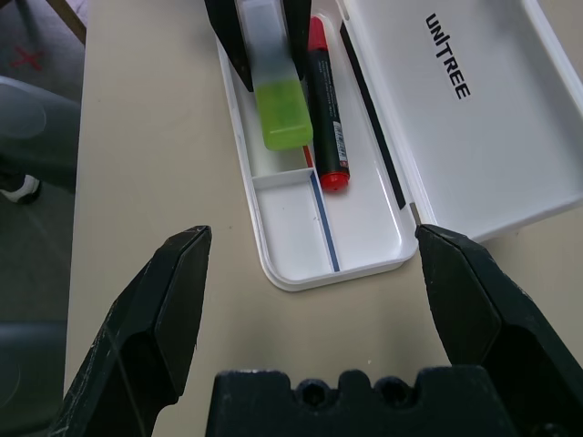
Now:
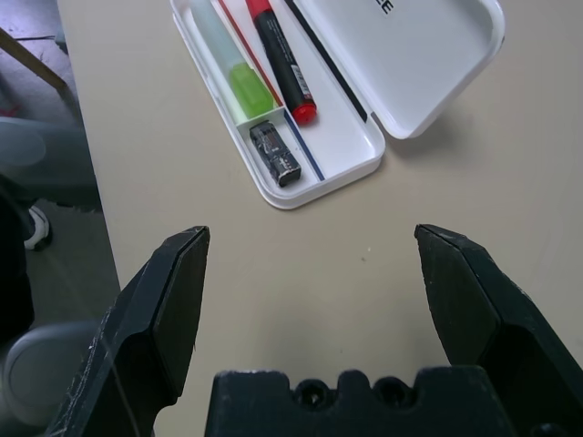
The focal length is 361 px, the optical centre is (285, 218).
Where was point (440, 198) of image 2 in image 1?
hidden
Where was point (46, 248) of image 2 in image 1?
[29, 204]
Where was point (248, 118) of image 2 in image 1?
[269, 172]
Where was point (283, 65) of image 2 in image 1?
[325, 118]
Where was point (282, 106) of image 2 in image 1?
[311, 168]
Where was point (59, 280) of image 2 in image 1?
[34, 242]
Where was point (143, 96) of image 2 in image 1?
[157, 111]
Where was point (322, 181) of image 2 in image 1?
[335, 269]
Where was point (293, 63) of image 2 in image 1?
[336, 119]
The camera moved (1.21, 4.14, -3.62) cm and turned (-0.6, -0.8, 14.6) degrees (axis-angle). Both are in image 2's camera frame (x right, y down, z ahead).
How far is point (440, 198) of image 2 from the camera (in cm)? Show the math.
Same point in image 1: hidden, so can't triangulate
Estimated depth ~ 23.4 cm
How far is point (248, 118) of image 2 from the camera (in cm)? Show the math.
Same point in image 1: (269, 172)
Lens distortion: small
Corrected for the turn = (269, 172) rotated by (0.6, 0.8, -14.6) degrees = (262, 173)
Disparity in y = 173 - 118 = 55 px
Pixels from centre = 173 - 218 = -45 px
Depth = (focal length * move down - pixels from centre * move ahead) / disparity = (361 * 4.14 - (-45) * (-3.62)) / 55 = (1494.54 - 162.9) / 55 = 1331.64 / 55 = 24.2 cm
